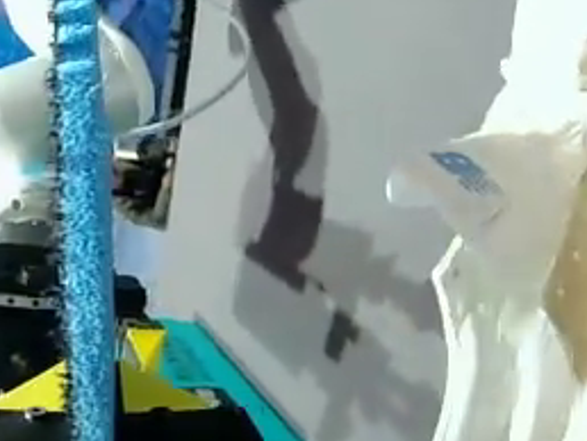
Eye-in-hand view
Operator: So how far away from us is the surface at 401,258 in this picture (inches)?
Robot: 15.1
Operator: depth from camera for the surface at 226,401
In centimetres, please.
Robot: 50.3
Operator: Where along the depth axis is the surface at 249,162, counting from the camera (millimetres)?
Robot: 653
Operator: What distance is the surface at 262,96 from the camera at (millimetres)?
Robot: 633
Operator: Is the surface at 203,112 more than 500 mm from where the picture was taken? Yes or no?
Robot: yes
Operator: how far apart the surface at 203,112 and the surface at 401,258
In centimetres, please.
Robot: 55.8
